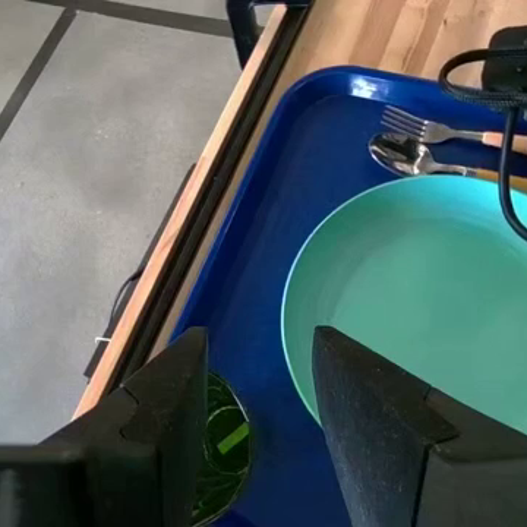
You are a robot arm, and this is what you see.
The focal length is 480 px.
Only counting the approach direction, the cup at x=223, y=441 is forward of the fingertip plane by 11.7 cm.
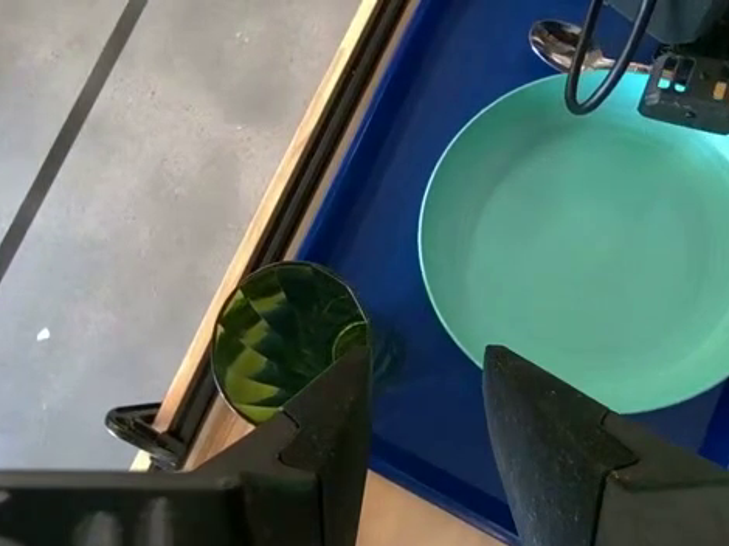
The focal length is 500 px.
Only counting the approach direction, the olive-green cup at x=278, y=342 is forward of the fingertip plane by 19.5 cm.
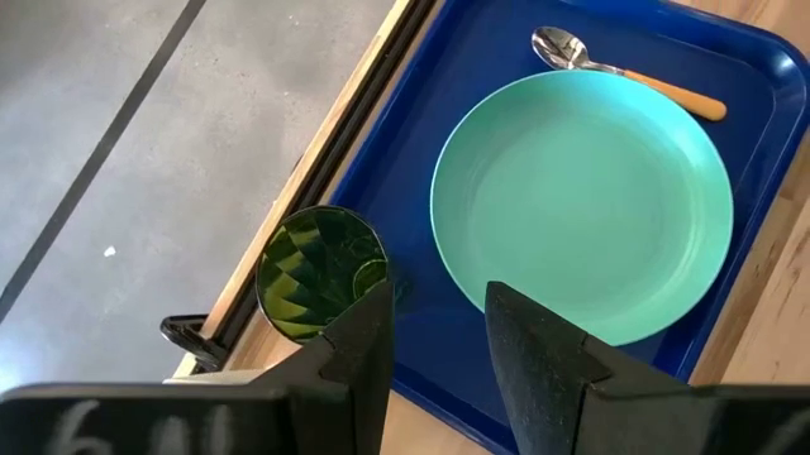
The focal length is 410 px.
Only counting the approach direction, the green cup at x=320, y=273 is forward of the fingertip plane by 20.6 cm.
